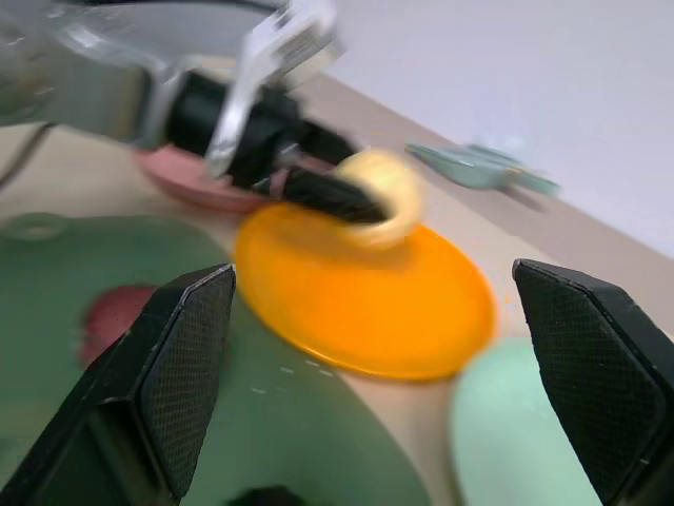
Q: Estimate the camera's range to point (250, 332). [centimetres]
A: ~24.7 centimetres
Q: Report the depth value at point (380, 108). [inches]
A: ~29.4 inches
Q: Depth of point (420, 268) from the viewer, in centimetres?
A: ~34.4 centimetres
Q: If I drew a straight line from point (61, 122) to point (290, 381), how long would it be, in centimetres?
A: ~17.9 centimetres
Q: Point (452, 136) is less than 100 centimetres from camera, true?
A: Yes
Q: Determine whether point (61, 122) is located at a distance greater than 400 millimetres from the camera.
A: No
